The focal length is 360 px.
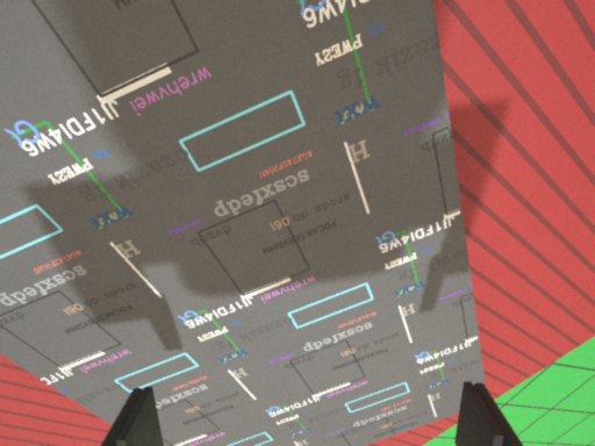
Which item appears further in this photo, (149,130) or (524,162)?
(524,162)

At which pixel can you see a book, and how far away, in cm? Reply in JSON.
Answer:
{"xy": [235, 216], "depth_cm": 8.4}

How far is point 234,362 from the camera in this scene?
0.375 ft

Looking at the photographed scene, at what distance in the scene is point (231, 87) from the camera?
0.068m

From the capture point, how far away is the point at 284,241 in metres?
0.090

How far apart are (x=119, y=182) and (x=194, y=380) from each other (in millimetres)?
72

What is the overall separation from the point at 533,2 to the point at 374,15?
0.142 ft

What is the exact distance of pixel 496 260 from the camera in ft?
0.411

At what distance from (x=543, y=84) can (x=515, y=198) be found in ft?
0.112

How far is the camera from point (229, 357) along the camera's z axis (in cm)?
11.2

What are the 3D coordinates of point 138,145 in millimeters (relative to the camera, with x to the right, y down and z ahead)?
(-32, -15, 72)

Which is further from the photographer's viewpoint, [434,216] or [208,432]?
[208,432]

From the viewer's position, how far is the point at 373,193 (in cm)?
8.6

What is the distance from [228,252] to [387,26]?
2.36 inches

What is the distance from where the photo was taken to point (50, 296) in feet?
0.293

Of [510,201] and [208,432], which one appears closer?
[510,201]

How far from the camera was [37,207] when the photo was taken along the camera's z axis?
2.99 inches

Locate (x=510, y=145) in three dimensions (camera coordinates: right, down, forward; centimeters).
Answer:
(5.9, -2.1, 10.0)
